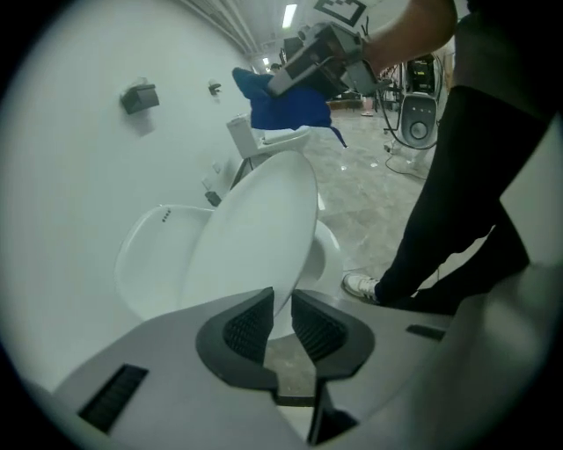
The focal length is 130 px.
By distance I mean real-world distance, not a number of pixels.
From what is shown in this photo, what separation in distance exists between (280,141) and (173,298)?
1.192m

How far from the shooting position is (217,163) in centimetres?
110.9

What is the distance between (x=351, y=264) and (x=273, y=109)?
2.628 ft

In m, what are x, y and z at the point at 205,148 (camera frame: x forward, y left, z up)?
(0.936, 0.638, 0.638)

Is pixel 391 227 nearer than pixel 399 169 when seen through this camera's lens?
Yes

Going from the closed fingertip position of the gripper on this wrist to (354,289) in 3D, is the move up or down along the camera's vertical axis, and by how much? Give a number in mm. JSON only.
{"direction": "down", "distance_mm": 247}

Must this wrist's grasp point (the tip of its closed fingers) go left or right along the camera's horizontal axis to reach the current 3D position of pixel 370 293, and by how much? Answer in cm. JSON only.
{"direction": "right", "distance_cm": 37.4}

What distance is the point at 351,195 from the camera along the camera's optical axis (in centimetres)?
102.3

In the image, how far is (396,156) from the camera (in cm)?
120.0

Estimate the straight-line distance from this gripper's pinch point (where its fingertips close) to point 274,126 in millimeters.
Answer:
207

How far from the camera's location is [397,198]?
0.884 metres

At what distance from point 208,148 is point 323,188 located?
1.080 m

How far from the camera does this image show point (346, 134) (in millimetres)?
1761

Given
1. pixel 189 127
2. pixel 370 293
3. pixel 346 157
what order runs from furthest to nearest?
pixel 346 157
pixel 189 127
pixel 370 293

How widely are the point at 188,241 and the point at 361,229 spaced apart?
95.5 centimetres

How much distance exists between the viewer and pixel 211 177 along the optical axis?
3.310ft

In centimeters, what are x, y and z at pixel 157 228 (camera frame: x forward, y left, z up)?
(31.0, 36.7, -1.3)

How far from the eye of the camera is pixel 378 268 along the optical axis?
2.114ft

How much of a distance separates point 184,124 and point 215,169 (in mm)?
462

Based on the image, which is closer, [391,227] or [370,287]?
[370,287]

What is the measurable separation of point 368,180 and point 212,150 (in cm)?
146.4

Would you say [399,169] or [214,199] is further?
[399,169]

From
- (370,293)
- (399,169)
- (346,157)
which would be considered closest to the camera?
(370,293)

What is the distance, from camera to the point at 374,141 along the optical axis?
1.483 m

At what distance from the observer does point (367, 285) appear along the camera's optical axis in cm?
50.1

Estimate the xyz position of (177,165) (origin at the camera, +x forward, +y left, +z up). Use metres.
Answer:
(0.660, 0.647, 0.368)

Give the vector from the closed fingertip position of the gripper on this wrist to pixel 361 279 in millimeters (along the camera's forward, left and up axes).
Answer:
(429, -364, -206)
